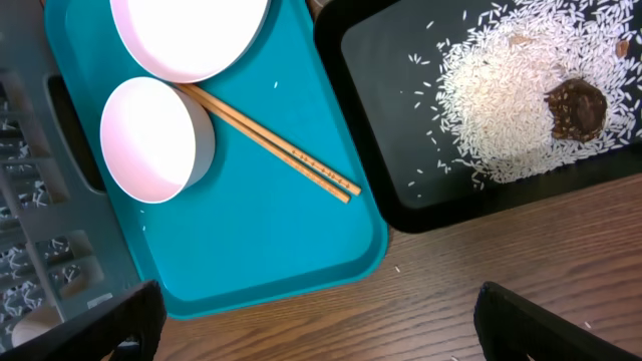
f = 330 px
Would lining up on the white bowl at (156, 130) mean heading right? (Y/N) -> N
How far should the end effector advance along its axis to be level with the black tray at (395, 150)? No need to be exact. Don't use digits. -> one hundred ninety-two millimetres
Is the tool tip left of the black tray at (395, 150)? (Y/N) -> Y
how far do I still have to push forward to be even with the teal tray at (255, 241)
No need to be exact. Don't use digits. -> two hundred eleven millimetres
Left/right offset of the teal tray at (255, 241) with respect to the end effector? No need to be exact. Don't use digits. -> sixty-seven millimetres left
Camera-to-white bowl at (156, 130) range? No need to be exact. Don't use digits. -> three hundred forty-eight millimetres
